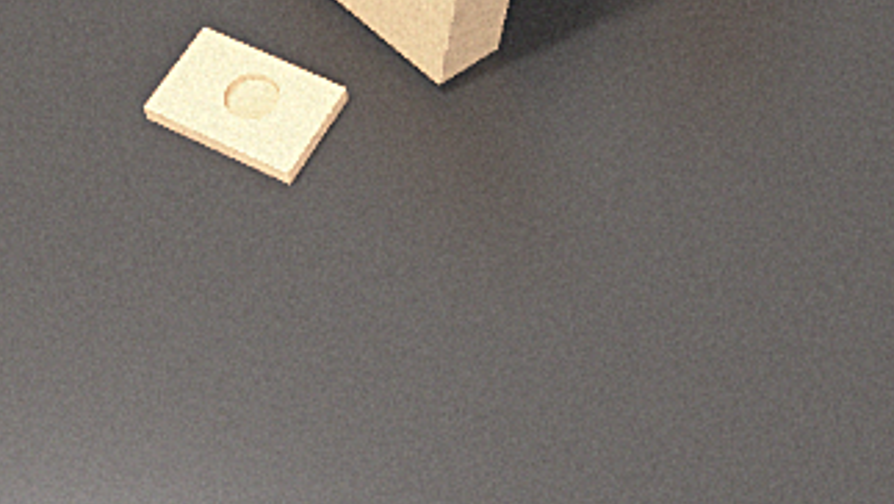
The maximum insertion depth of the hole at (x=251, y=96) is 0.5 centimeters.
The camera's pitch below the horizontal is 61°.
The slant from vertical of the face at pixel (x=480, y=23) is 0°.
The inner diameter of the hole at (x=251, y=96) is 2.5 centimeters.
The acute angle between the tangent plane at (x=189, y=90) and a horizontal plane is 0°.
